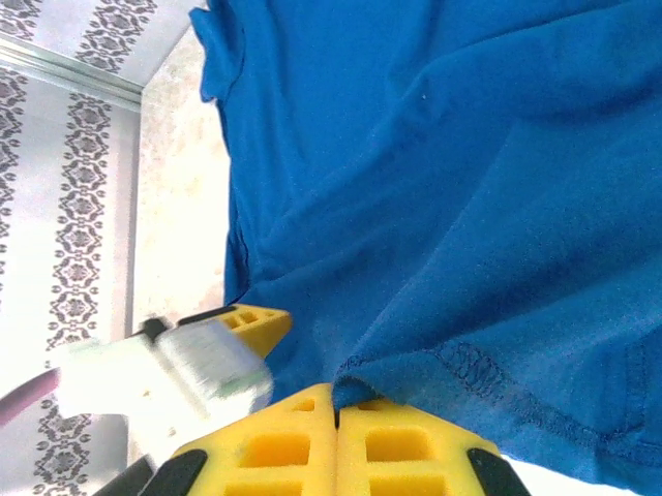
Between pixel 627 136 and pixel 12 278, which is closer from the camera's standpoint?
pixel 627 136

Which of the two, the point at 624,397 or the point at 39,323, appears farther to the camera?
the point at 39,323

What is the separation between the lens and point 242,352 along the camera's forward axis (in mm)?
147

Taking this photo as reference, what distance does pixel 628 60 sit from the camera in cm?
18.2

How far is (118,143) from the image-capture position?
781mm

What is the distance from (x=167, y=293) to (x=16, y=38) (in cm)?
51.5

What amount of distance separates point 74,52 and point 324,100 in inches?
24.19

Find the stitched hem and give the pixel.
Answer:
[357,377]

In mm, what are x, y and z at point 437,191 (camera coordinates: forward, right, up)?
(259, 67, 39)

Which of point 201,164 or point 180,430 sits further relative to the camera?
point 201,164

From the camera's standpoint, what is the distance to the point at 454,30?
0.840 ft

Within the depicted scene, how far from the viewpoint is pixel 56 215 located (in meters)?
0.684

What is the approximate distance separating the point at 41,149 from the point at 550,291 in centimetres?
80.6

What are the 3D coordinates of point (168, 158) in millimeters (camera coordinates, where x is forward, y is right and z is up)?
(622, -251, 144)

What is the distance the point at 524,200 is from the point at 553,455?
119 mm

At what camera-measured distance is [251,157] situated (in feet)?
1.340

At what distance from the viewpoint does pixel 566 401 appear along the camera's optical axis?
0.174 metres

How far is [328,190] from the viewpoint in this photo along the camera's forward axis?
0.312m
